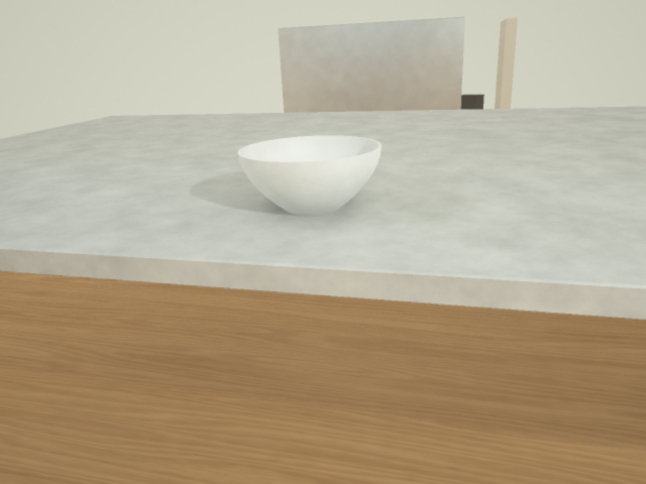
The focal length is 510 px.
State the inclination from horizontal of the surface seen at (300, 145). 77 deg.
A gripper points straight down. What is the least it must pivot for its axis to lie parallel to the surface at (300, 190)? 32 deg.
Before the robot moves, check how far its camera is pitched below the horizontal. 21 deg.
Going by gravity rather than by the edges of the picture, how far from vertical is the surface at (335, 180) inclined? 26 deg.
